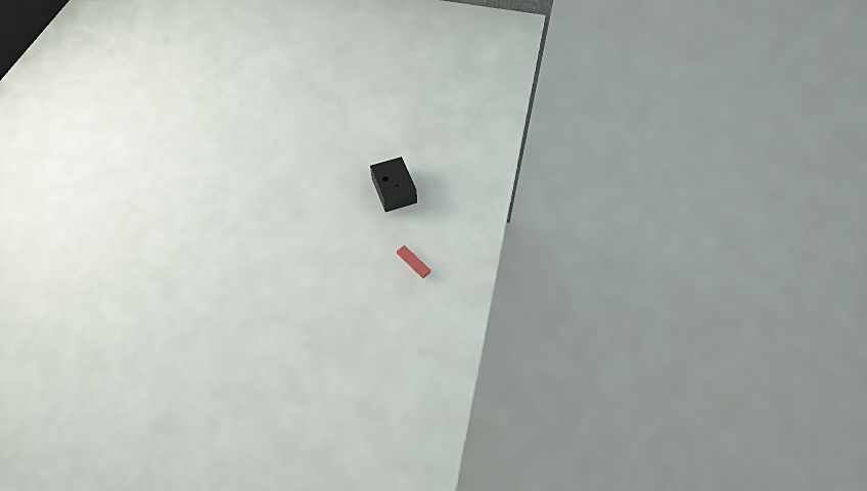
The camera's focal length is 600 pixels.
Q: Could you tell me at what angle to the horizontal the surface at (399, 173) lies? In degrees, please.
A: 0 deg
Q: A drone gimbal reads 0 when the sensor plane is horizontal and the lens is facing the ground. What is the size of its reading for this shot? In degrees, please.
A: 32 deg
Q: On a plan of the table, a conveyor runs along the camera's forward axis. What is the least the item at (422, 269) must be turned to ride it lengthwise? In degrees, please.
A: 43 deg
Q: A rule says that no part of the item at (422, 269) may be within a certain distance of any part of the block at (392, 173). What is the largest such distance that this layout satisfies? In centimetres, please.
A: 8 centimeters
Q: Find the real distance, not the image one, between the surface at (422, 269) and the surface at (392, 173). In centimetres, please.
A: 17 centimeters
